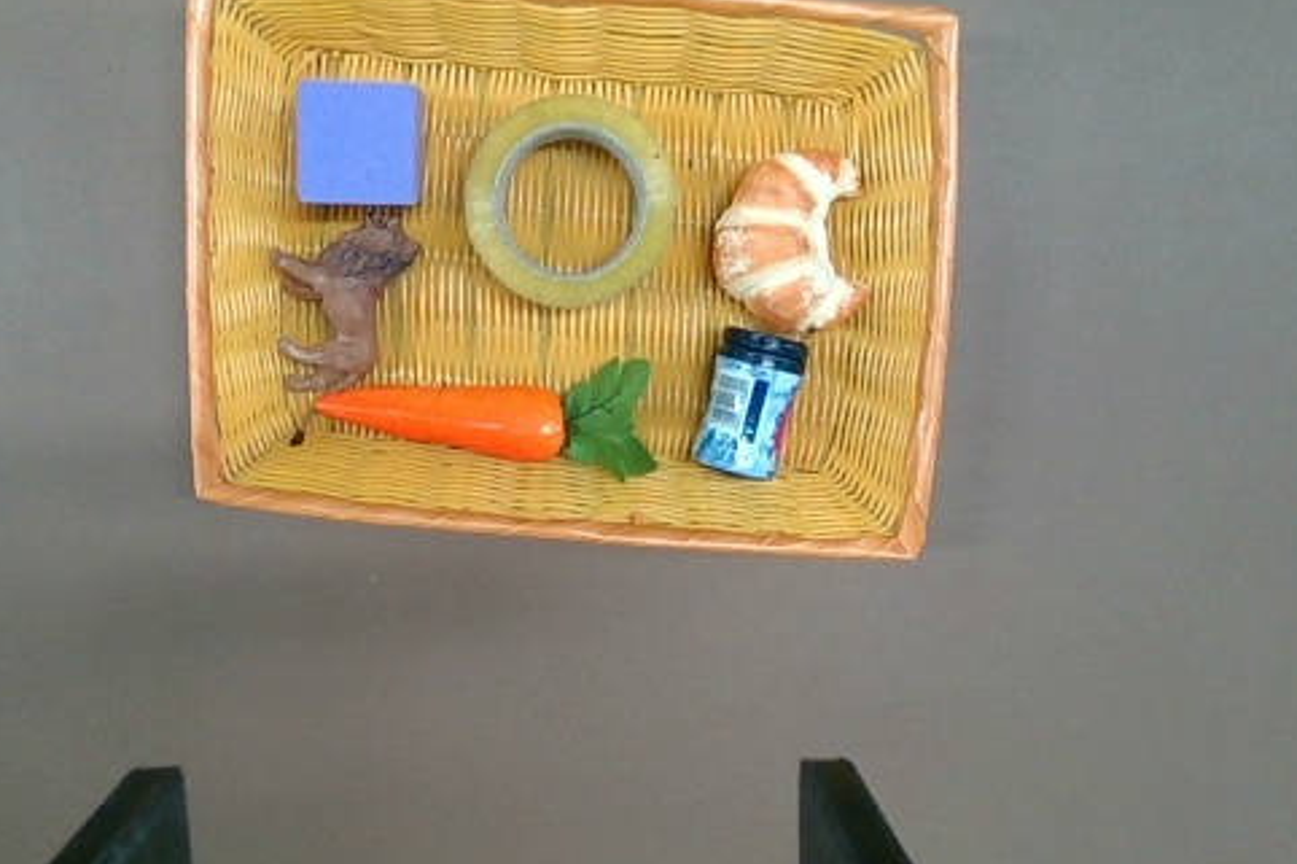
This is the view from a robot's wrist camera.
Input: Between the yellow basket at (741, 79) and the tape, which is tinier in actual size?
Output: the tape
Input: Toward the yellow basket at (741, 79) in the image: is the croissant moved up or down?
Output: up
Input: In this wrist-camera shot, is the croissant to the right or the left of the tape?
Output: right
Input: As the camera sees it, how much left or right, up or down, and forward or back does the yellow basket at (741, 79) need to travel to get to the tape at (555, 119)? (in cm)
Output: left 10.2 cm, then down 3.1 cm, then back 3.2 cm
